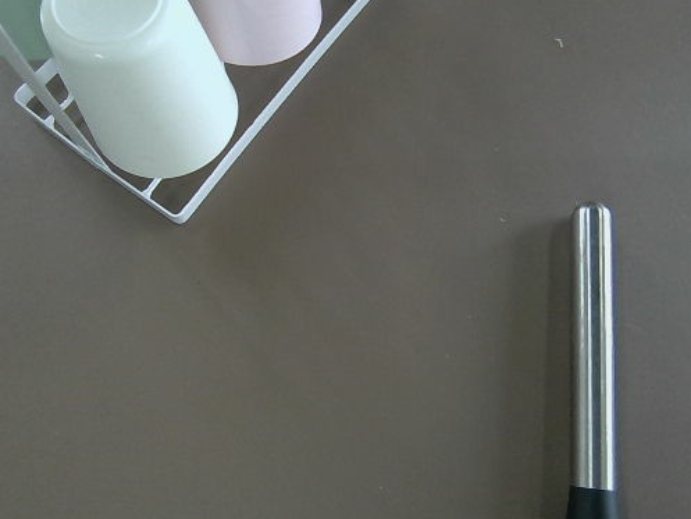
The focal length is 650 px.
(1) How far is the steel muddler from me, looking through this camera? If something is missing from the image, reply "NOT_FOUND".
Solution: 38.3 cm
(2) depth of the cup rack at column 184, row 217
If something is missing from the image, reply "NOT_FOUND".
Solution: 39.7 cm
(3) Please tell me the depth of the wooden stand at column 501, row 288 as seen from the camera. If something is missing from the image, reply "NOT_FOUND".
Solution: NOT_FOUND
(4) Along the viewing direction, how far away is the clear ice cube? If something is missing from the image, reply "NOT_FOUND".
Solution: NOT_FOUND
